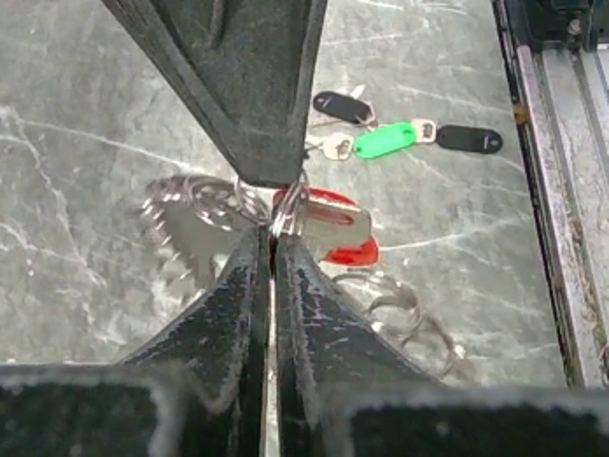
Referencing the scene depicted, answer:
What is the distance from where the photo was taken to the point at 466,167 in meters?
0.506

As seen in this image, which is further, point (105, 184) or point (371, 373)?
point (105, 184)

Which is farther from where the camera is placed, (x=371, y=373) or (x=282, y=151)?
(x=282, y=151)

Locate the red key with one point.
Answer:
(354,254)

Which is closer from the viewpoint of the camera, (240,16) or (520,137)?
(240,16)

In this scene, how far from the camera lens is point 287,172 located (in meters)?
0.153

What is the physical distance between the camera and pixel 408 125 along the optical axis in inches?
20.71

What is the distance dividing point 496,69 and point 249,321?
1.650ft

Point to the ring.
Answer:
(186, 219)

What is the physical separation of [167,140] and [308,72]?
41.7 centimetres

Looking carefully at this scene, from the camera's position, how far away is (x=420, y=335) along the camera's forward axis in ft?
1.458

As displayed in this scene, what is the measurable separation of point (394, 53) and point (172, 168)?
0.210 metres

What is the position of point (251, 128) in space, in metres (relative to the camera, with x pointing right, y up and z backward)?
(-0.012, 0.022, -0.151)

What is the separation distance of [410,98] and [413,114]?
1.7cm

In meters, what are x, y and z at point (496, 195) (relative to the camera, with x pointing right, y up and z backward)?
(0.136, 0.024, -0.491)

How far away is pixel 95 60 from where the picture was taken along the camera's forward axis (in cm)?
61.3

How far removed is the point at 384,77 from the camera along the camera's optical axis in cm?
56.0

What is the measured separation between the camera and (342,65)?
573 mm

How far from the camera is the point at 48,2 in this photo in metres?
0.665
